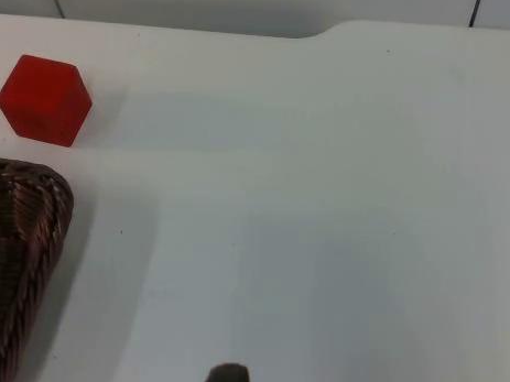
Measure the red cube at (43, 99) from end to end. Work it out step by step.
Physical size ≈ 7.0 cm
Endpoints: (1, 89), (88, 111)
Apparent size = sqrt((88 - 1)^2 + (111 - 89)^2) = 90 px
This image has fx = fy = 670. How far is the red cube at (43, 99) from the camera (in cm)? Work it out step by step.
Distance = focal length * physical size / apparent size = 670 * 7.0 / 90 = 52.1 cm
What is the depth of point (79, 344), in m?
0.482
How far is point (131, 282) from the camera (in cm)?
50.4
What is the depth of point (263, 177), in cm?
54.7
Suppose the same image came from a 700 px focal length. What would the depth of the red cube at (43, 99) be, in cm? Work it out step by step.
Distance = focal length * physical size / apparent size = 700 * 7.0 / 90 = 54.4 cm
